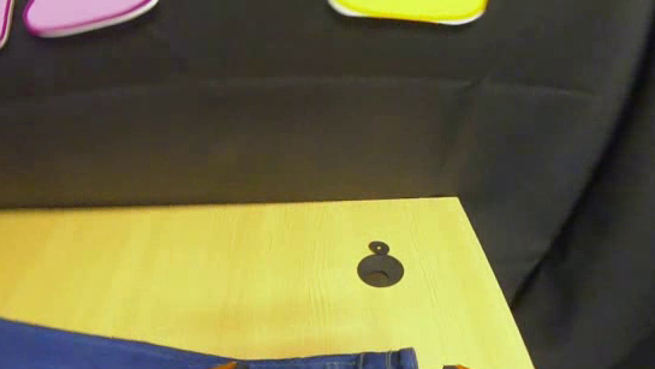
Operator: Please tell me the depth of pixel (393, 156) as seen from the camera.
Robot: About 489 millimetres
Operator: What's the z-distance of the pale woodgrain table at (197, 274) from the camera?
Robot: About 439 millimetres
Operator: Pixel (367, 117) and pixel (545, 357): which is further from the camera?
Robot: Pixel (545, 357)
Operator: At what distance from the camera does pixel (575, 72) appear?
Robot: About 393 millimetres
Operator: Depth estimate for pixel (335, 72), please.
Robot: About 382 millimetres
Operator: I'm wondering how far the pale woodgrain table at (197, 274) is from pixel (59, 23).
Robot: About 365 millimetres
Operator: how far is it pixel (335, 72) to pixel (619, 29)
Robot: About 370 millimetres
